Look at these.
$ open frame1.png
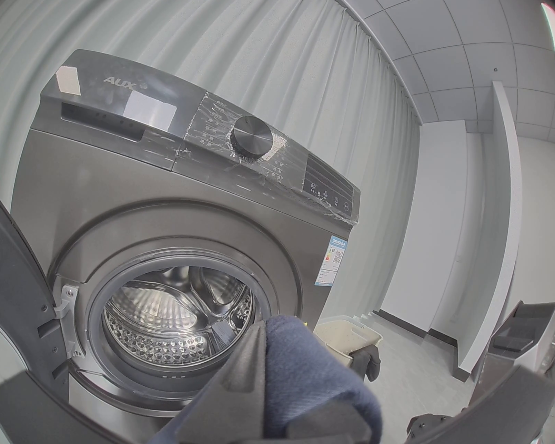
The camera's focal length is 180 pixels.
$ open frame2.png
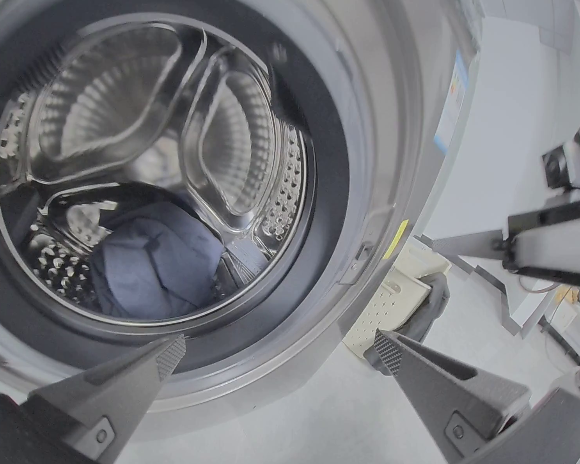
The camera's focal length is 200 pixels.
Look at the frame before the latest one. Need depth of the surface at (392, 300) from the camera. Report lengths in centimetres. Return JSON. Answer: {"answer_cm": 201.7}
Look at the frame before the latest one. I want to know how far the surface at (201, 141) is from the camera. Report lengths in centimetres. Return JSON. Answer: {"answer_cm": 19.7}
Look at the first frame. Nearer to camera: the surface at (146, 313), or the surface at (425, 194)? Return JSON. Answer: {"answer": "surface at (146, 313)"}
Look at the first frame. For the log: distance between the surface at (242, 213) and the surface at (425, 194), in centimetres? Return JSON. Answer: {"answer_cm": 277.2}
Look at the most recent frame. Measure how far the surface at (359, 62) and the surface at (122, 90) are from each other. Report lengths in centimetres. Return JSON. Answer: {"answer_cm": 34.1}
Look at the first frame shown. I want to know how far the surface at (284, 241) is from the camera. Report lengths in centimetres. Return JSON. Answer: {"answer_cm": 30.0}
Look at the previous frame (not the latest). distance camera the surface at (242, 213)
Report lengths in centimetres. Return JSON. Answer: {"answer_cm": 25.2}
